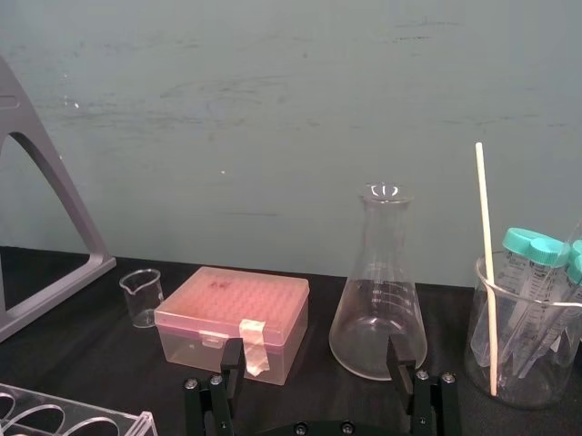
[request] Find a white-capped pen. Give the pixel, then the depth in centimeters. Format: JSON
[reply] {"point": null, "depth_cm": null}
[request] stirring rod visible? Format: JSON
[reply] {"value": true}
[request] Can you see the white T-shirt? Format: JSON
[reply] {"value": false}
